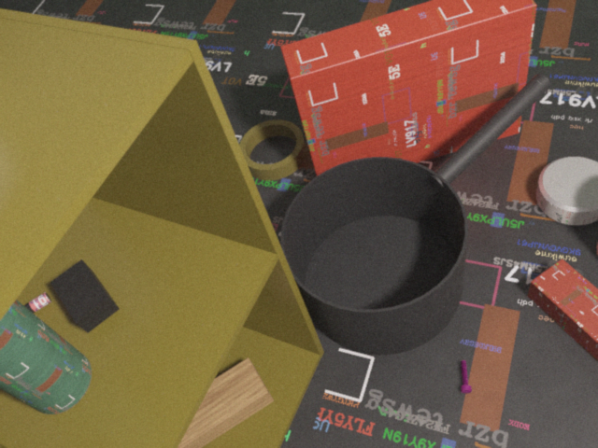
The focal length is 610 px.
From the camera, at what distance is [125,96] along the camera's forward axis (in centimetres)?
33.5

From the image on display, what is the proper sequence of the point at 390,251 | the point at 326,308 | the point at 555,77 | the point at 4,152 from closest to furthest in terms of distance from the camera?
the point at 4,152 < the point at 326,308 < the point at 390,251 < the point at 555,77

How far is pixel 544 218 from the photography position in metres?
0.76

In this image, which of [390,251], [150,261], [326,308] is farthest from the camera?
[390,251]

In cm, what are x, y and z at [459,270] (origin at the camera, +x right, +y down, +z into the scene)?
(16.4, 4.7, 62.7)

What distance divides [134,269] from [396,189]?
34.4 cm

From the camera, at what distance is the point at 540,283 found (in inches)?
26.34

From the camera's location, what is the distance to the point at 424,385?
2.190 feet

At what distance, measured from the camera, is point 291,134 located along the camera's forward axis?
0.91 metres

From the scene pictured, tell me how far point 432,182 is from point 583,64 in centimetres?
36.8

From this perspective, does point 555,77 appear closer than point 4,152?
No

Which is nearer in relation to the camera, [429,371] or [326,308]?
[326,308]

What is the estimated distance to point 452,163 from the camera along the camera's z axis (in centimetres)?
68.2

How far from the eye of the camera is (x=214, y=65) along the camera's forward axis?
3.438ft

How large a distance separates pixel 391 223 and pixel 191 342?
14.72 inches

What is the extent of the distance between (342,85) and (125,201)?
0.28m

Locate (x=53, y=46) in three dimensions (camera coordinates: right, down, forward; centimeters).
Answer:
(-15.0, -10.9, 37.6)

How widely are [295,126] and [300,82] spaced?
0.21 metres

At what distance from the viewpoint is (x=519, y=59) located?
2.394 feet

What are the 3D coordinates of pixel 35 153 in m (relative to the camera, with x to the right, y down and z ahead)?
(-0.138, -0.037, 0.323)

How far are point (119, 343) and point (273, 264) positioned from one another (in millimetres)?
143

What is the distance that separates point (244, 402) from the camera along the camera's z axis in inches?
25.84
